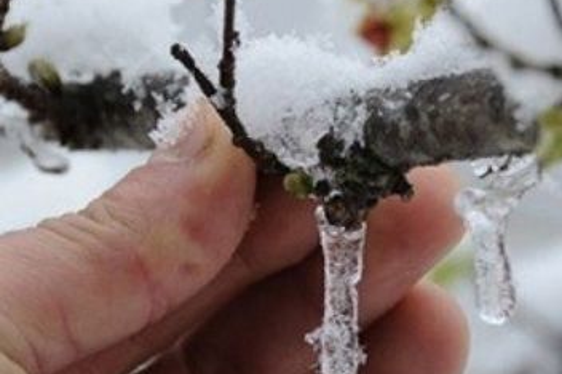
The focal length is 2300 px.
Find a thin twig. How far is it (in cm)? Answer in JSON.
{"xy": [229, 114], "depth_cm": 35.2}
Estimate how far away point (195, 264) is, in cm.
39.7
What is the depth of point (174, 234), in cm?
38.9
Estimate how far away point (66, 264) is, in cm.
38.6
